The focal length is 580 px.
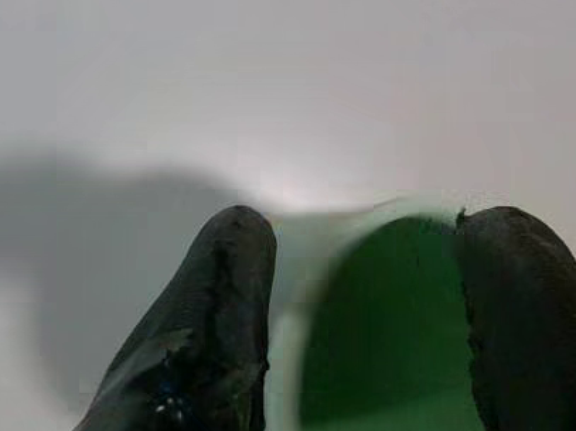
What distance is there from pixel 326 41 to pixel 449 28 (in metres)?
0.062

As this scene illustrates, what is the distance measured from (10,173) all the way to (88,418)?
0.369 feet

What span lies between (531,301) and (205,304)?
40 mm

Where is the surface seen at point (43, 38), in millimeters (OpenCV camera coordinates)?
(-67, -49, 160)

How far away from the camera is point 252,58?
0.192m

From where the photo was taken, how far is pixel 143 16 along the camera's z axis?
17.4cm

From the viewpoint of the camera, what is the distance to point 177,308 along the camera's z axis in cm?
7.0

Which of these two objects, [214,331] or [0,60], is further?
[0,60]

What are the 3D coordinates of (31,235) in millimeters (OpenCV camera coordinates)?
(-69, 5, 160)

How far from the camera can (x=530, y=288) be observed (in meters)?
0.072

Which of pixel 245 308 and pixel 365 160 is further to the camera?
pixel 365 160

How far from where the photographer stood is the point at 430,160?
226 mm

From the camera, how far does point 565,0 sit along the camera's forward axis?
270 millimetres

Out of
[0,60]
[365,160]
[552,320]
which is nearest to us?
[552,320]

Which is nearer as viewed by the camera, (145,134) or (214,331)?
(214,331)

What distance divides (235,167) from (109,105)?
0.141 feet

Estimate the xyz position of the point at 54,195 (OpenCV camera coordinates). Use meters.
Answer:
(-0.064, -0.006, 0.163)

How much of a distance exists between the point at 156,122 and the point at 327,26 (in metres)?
0.074

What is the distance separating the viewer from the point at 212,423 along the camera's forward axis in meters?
0.064

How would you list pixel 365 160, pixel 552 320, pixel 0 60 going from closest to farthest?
pixel 552 320
pixel 0 60
pixel 365 160

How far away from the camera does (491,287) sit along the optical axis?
0.080 m

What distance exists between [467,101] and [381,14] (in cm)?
5.4

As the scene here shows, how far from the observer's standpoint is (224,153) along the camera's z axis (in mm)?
187
